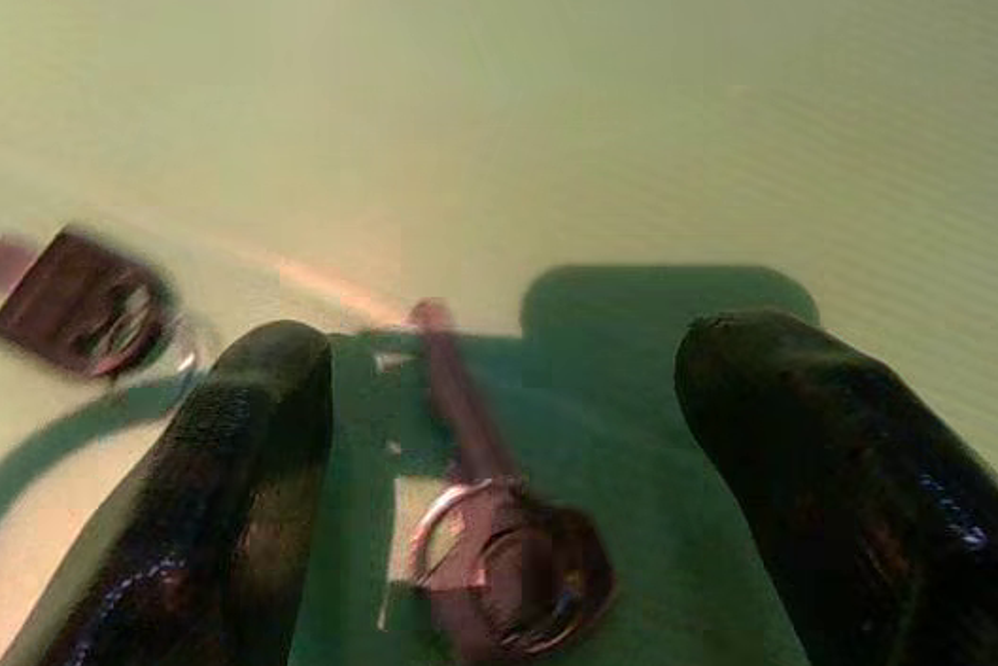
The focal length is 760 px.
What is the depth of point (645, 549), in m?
0.104
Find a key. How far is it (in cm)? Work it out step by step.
Pixel: (86, 307)
Endpoints: (5, 341), (63, 229)
Size in pixels = √((63 - 5)² + (341 - 229)²) = 126 px
Physical size ≈ 1.8 cm
Depth = focal length · physical size / size in pixels = 760 · 1.8 / 126 = 10.9 cm
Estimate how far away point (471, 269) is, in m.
0.118
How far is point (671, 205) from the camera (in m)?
0.124
